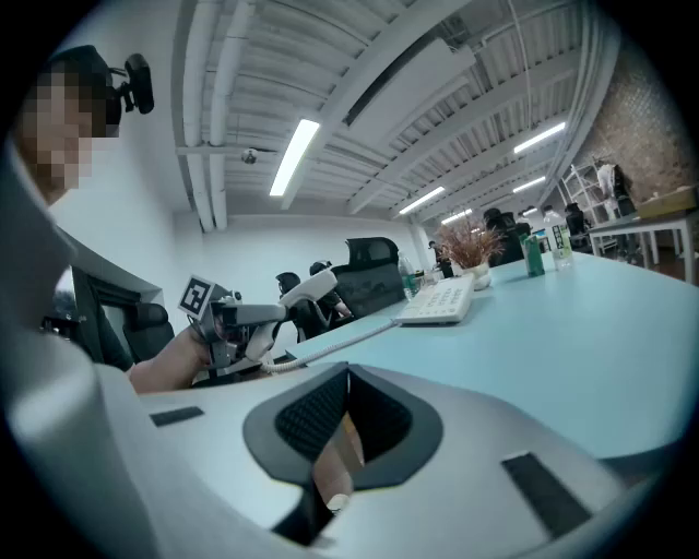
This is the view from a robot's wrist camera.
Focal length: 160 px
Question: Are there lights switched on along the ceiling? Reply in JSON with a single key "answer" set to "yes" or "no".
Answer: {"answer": "yes"}

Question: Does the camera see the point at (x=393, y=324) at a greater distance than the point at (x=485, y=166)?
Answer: no

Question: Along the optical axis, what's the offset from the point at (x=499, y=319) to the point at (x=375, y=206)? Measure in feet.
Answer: 12.5

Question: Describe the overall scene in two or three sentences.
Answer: This is a wide fisheye view of a bright office with white walls, exposed ceiling beams and long ceiling lights. On a pale blue table there are a white corded telephone, a vase of dried flowers and some bottles, while a person at the left uses a hand-held gripper to hold the phone's receiver. Office chairs and other people can be seen in the background.

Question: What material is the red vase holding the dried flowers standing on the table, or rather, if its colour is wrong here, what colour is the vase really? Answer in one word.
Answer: White

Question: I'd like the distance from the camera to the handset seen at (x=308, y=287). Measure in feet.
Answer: 0.8

